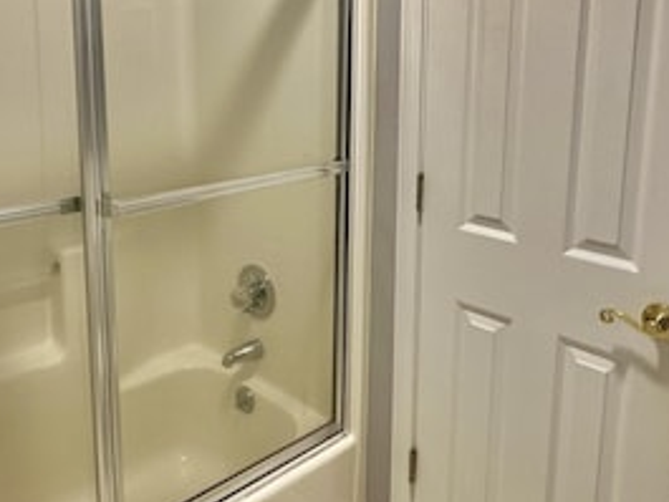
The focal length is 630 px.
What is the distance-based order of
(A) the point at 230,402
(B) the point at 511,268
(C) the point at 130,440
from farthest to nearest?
(A) the point at 230,402 → (C) the point at 130,440 → (B) the point at 511,268

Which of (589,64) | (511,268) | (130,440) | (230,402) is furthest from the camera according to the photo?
(230,402)

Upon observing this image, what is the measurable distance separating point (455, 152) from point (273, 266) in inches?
29.2

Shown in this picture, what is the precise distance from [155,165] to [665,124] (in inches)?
50.3

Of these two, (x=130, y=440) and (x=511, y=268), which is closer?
(x=511, y=268)

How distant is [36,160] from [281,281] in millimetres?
812

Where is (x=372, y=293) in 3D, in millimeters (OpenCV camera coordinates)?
(94, 99, 1769)

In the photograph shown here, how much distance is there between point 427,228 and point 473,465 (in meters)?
0.58

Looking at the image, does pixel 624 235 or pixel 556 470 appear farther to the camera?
pixel 556 470

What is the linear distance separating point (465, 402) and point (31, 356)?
124cm

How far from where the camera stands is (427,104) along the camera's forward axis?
1479 mm

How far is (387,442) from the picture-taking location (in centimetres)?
186

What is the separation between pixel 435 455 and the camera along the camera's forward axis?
1741 mm

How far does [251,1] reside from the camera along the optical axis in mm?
1814

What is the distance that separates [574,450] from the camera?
4.83 feet

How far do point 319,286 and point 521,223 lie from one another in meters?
0.67

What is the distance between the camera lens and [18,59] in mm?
1646

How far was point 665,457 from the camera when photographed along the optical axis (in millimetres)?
1345

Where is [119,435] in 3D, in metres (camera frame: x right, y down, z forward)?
(-0.50, 0.41, 1.50)

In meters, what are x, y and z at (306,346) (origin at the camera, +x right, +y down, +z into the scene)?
(-0.09, 0.27, 1.97)

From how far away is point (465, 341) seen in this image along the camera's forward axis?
159cm

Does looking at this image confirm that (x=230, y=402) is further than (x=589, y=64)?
Yes

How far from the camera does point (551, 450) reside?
4.96 ft
